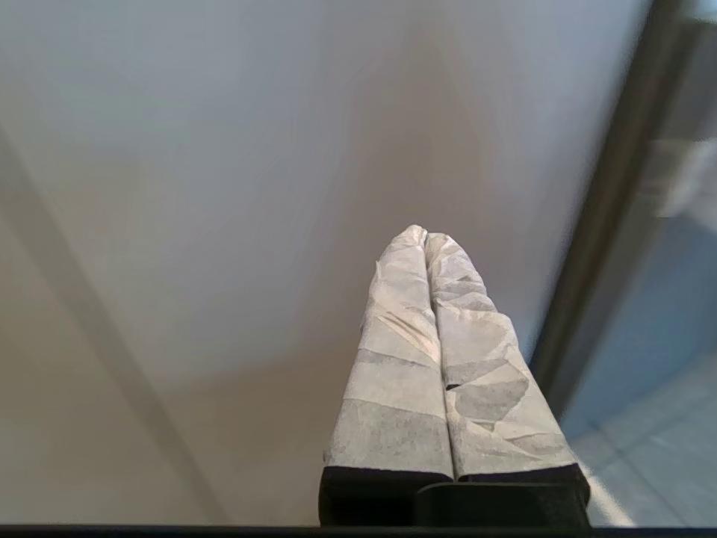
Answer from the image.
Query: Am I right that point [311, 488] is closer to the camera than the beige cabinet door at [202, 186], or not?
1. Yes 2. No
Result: 2
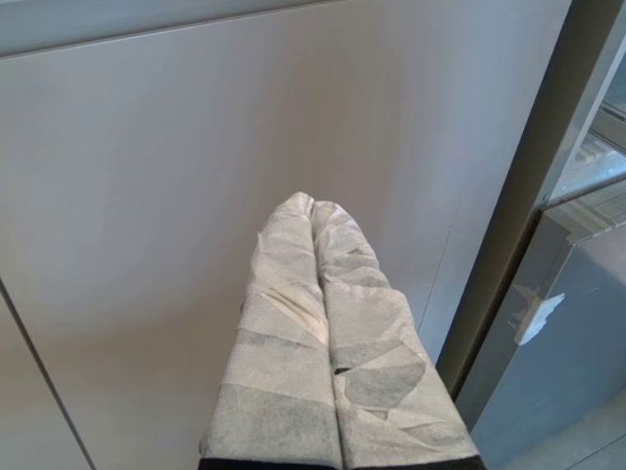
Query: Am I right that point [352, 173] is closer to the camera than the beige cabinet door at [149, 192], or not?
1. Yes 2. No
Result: 2
